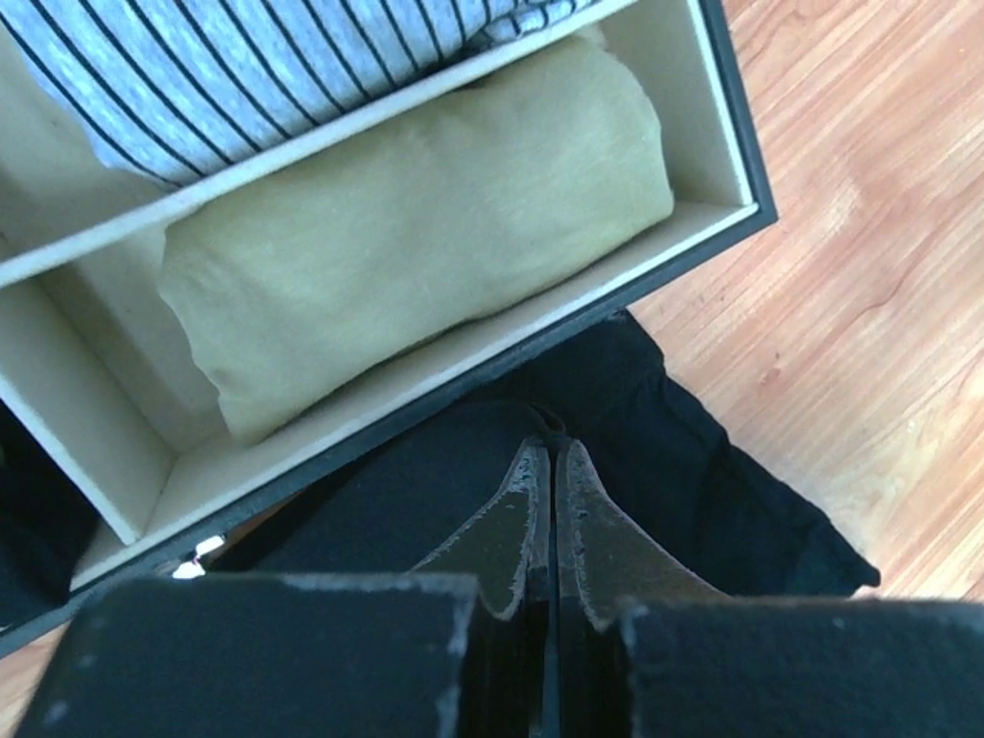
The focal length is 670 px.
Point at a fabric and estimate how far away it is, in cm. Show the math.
Pixel: (451, 211)
Edges: (190, 344), (649, 104)
Size in the image = √((649 - 190)² + (344 - 104)²) = 518 px
Real size ≈ 11.0 cm
Depth = focal length × real size / size in the image = 670 × 11.0 / 518 = 14.2 cm
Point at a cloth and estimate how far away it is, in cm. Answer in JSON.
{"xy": [192, 80], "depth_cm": 11.5}
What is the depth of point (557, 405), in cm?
21.1
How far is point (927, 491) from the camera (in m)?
0.304
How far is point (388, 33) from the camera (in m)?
0.124
